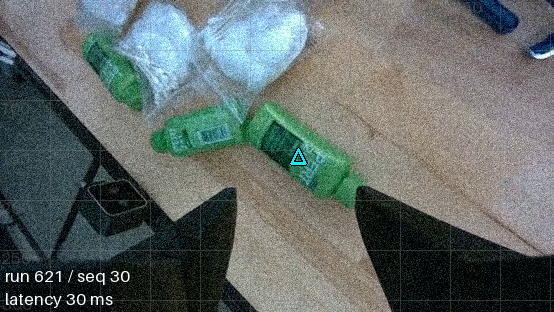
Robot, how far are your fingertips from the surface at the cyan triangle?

9.4 centimeters.

